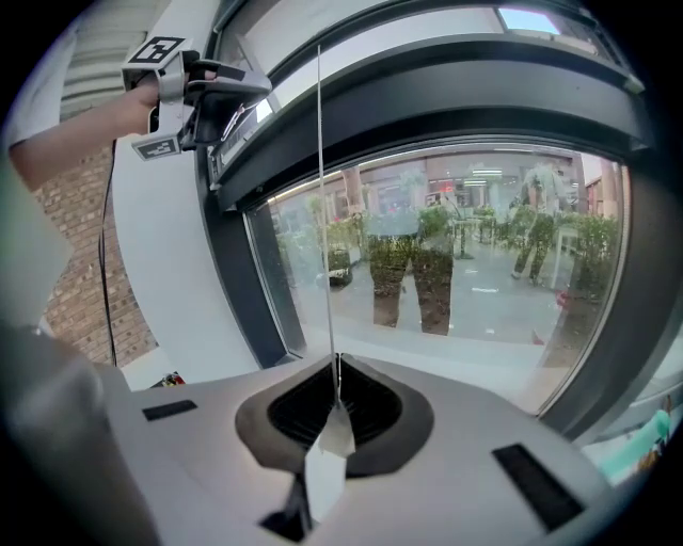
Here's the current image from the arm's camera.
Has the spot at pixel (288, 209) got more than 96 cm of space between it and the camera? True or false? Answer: False.
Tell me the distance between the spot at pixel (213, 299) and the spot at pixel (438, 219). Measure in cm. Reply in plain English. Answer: The distance separating the spot at pixel (213, 299) and the spot at pixel (438, 219) is roughly 64.4 cm.
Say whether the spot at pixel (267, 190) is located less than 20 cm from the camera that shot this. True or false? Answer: False.
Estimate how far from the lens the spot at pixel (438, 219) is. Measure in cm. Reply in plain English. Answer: The camera sees the spot at pixel (438, 219) at a depth of 29.1 cm.
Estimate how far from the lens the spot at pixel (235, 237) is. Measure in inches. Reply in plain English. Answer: From where the picture was taken, the spot at pixel (235, 237) is about 17.3 in away.
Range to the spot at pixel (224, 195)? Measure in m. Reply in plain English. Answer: Along the camera's viewing axis, the spot at pixel (224, 195) is 0.348 m out.
